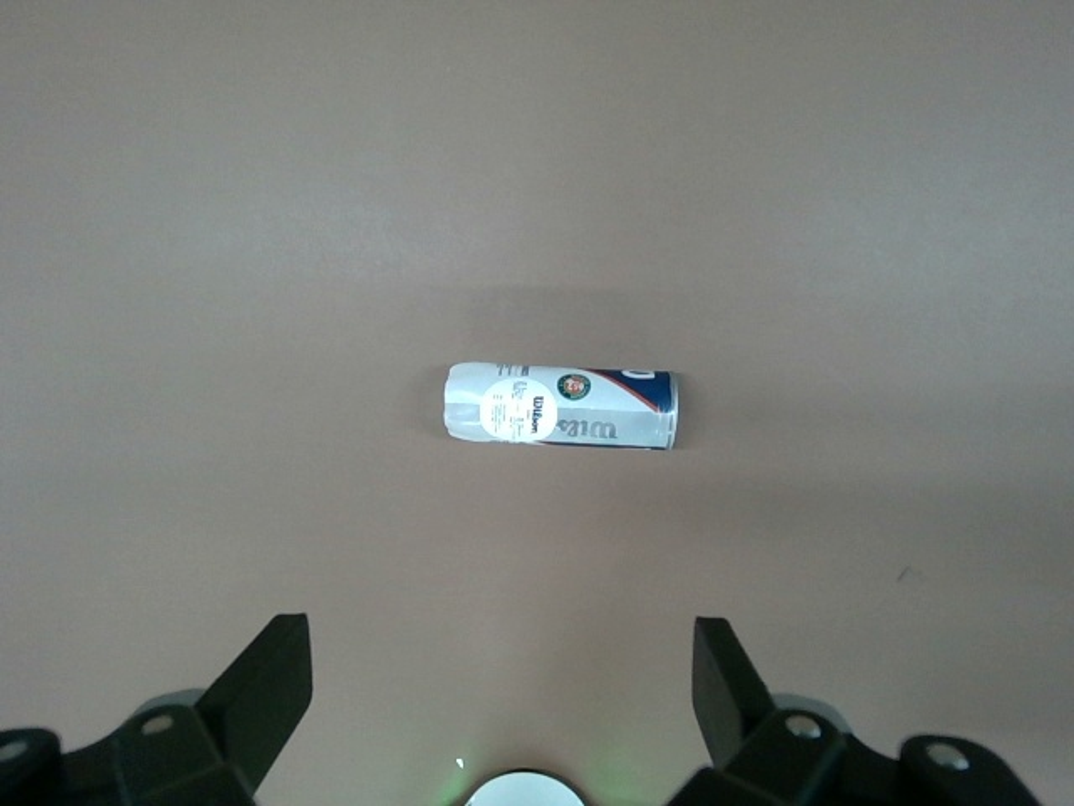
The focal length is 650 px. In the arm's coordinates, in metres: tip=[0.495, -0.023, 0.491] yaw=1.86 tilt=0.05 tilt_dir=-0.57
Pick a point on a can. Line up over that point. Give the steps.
Can: pixel (527, 403)
Where the gripper would land: (549, 423)
Offset right in the picture ≈ -0.019 m
Offset up in the picture ≈ 0.018 m
Picture right, in the arm's axes = (cos(yaw), sin(yaw)) = (cos(1.86), sin(1.86)) = (-0.285, 0.958)
Picture up, in the arm's axes = (-sin(yaw), cos(yaw)) = (-0.958, -0.285)
Move = offset right × picture right + offset up × picture up = -0.019 × (-0.285, 0.958) + 0.018 × (-0.958, -0.285) = (-0.012, -0.023) m
Goal = tip + move = (0.495, -0.023) + (-0.012, -0.023) = (0.483, -0.046) m
Length of the move = √((-0.012)² + (-0.023)²) = 0.026 m
Lined up already (within 0.02 m)? 0.026 ≥ 0.02, so no
